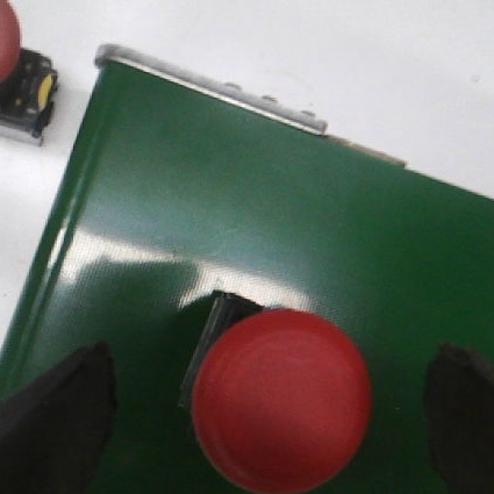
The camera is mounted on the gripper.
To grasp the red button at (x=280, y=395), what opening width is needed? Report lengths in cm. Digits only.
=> 4.1
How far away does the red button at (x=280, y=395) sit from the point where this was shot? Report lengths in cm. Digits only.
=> 12.8
